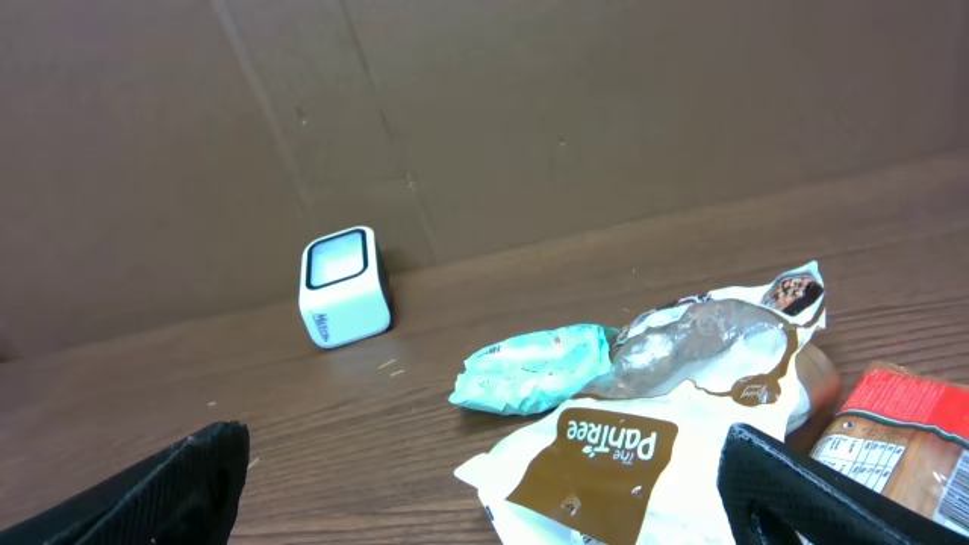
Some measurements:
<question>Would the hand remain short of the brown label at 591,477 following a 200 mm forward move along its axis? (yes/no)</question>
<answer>no</answer>
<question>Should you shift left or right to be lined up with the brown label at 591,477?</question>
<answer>right</answer>
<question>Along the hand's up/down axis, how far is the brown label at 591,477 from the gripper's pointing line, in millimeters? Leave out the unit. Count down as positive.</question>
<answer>+114</answer>
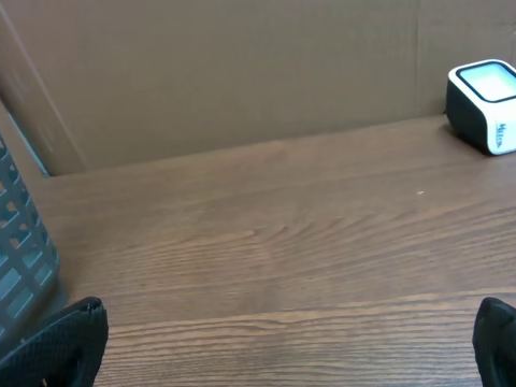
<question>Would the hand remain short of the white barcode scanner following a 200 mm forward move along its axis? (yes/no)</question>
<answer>yes</answer>
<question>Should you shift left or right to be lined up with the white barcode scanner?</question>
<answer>right</answer>
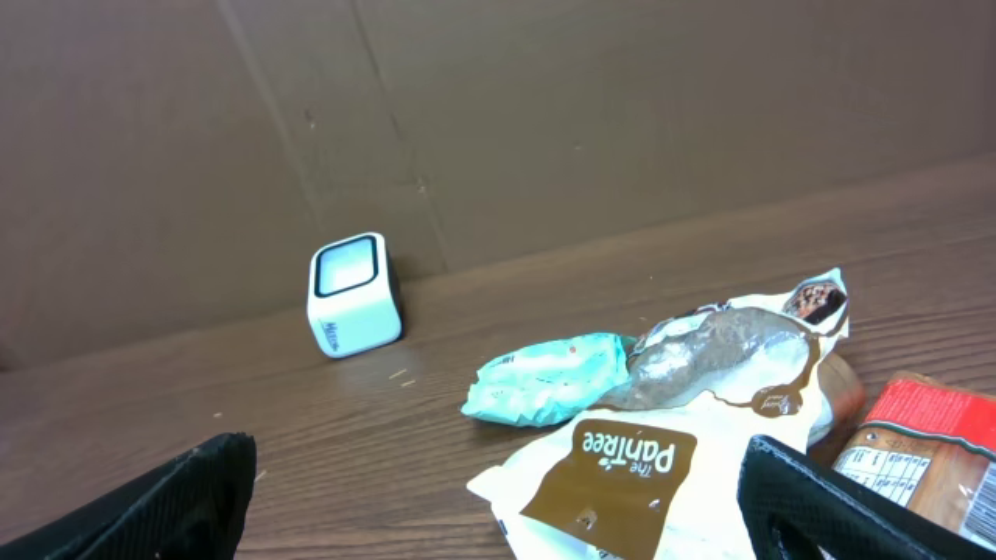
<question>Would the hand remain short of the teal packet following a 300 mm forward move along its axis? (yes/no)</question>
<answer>no</answer>
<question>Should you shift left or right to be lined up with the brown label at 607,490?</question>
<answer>right</answer>
